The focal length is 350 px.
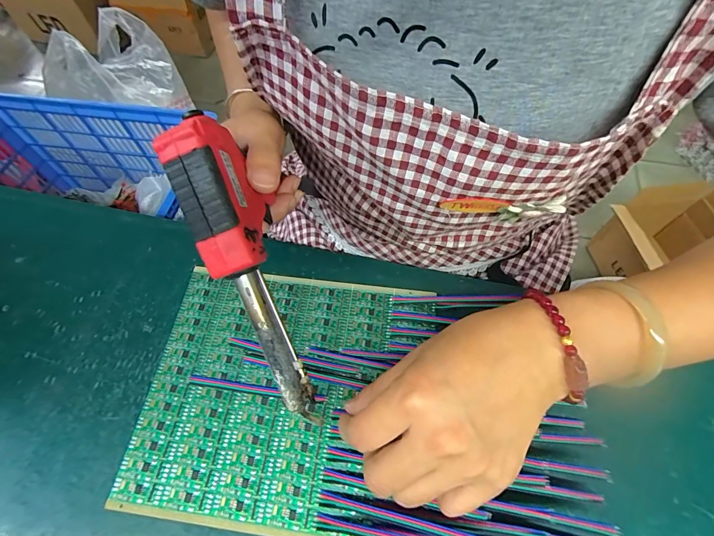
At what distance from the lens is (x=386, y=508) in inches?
8.20

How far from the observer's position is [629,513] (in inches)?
8.16

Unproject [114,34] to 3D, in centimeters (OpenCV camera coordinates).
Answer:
(-77.1, -74.4, 111.9)

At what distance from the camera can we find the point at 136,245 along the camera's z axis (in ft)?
0.99

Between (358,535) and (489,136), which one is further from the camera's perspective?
(358,535)

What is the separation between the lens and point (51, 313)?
0.893ft

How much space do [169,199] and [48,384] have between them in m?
0.53

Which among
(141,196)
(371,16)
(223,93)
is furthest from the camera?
(223,93)

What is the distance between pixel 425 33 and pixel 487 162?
7.2cm

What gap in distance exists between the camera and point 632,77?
168 millimetres

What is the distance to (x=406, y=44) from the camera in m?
0.18

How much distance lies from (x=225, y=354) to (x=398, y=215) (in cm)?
16.3

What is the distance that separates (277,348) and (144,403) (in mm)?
119

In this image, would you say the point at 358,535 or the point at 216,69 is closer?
the point at 358,535

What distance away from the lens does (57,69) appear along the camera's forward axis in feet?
3.35

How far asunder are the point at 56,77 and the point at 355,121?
1.28 m

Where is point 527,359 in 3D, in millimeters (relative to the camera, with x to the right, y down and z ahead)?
(87, 47, 179)

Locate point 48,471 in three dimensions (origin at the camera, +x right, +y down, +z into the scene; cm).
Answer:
(-19.5, 12.9, 22.3)

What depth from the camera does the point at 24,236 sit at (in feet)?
1.02

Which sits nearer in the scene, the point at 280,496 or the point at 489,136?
the point at 489,136

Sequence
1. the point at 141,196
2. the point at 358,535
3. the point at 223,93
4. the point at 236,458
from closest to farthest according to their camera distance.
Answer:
1. the point at 358,535
2. the point at 236,458
3. the point at 141,196
4. the point at 223,93

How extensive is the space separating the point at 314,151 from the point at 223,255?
6.59 inches

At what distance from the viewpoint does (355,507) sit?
0.690ft
